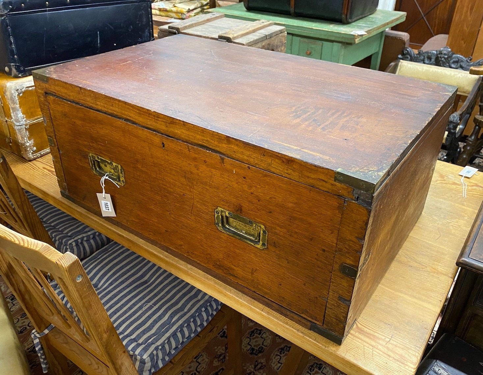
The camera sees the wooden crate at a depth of 6.3 ft.
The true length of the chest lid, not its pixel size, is 2.7 ft.
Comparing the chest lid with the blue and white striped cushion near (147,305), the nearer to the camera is the chest lid.
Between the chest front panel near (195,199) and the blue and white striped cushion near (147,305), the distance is 1.2 ft.
